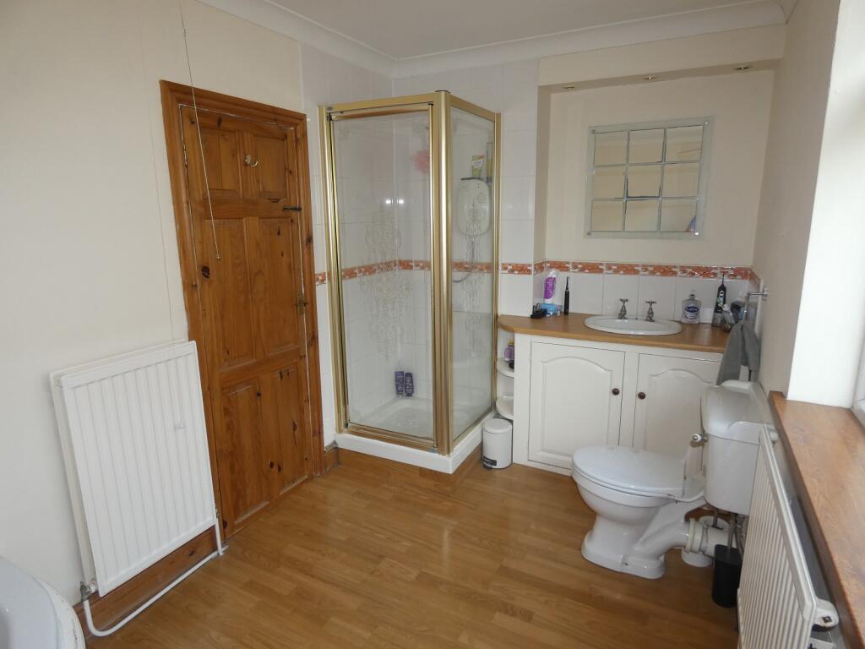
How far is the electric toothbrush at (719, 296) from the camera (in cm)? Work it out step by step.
Opposite edges: (725, 272), (716, 326)
Actual span across the view: about 30.1 cm
Span in the image = sqrt((725 - 716)^2 + (326 - 272)^2) = 55 px
Focal length: about 500 px
Distance = focal length * actual span / span in the image = 500 * 30.1 / 55 = 273.6 cm
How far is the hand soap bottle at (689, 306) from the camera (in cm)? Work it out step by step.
Opposite edges: (693, 293), (690, 323)
Actual span across the view: about 17.6 cm
Span in the image = sqrt((693 - 690)^2 + (323 - 293)^2) = 30 px
Distance = focal length * actual span / span in the image = 500 * 17.6 / 30 = 293.3 cm
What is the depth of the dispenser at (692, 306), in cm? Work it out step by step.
Opposite edges: (692, 292), (689, 323)
Actual span across the view: about 17.9 cm
Span in the image = sqrt((692 - 689)^2 + (323 - 292)^2) = 31 px
Distance = focal length * actual span / span in the image = 500 * 17.9 / 31 = 288.7 cm
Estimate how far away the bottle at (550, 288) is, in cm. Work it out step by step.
Opposite edges: (551, 269), (549, 303)
Actual span across the view: about 21.6 cm
Span in the image = sqrt((551 - 549)^2 + (303 - 269)^2) = 34 px
Distance = focal length * actual span / span in the image = 500 * 21.6 / 34 = 317.6 cm
